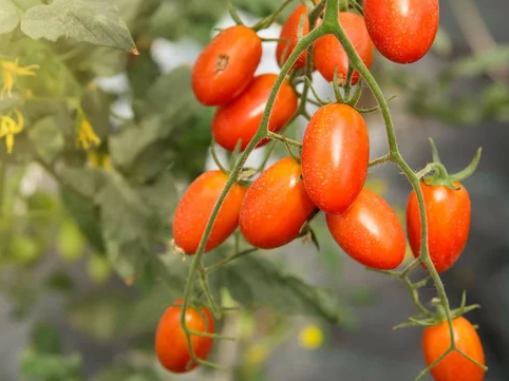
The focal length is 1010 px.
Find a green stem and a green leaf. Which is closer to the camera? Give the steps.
Green stem: pixel (240, 165), depth ≈ 35.8 cm
Green leaf: pixel (274, 288), depth ≈ 48.7 cm
Comparison: 35.8 < 48.7
Closer: green stem
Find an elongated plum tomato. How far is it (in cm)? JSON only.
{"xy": [335, 156], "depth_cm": 34.0}
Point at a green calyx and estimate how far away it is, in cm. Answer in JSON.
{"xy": [441, 173], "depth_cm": 38.0}
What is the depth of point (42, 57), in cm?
45.7
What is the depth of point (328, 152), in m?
0.34
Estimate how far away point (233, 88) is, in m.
0.39
